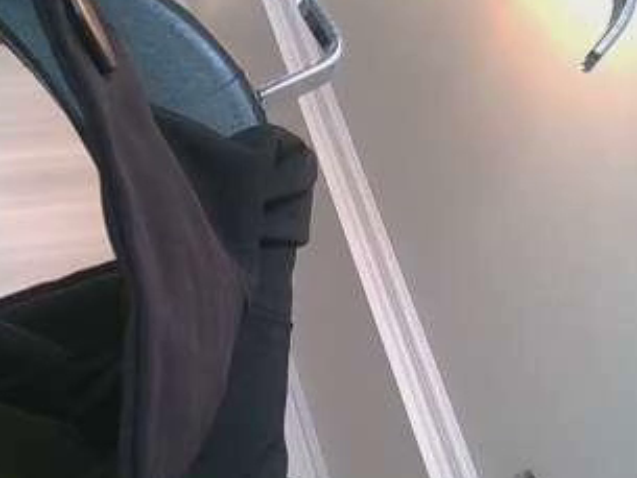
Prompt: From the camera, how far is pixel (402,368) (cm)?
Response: about 314.5cm

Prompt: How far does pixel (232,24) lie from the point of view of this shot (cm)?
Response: about 429.7cm

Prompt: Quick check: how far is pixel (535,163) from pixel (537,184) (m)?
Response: about 0.061m

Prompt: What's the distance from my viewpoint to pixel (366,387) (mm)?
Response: about 3373mm

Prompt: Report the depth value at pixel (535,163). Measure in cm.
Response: about 255.0cm

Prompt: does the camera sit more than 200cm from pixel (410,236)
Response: yep

